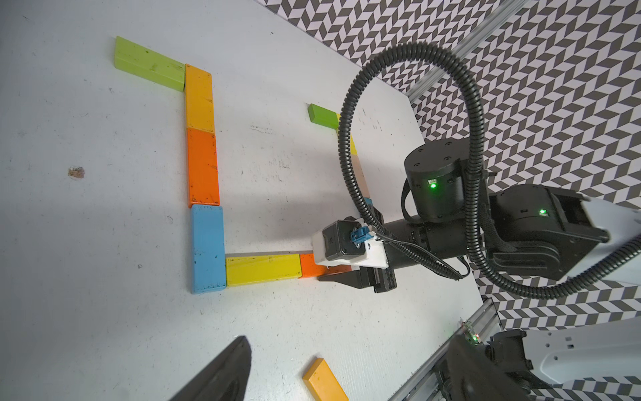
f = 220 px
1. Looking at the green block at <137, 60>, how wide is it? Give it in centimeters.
My estimate is 3.2 cm.
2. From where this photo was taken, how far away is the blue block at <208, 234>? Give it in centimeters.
About 23.8 cm from the camera.
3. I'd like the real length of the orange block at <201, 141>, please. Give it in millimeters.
Maybe 87 mm.
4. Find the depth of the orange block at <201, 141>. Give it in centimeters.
It's about 26.5 cm away.
